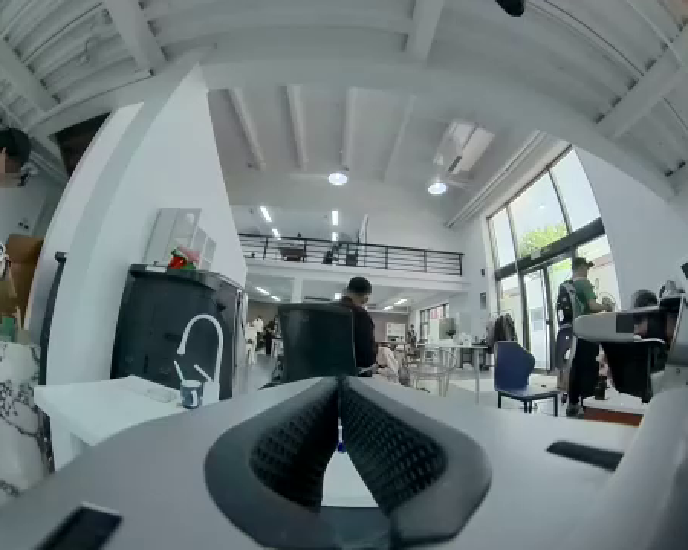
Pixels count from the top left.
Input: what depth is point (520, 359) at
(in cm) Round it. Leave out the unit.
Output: 179
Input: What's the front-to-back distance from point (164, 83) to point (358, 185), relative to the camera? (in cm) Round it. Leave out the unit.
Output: 622
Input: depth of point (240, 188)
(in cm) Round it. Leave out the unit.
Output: 669
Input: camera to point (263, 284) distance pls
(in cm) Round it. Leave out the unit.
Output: 657
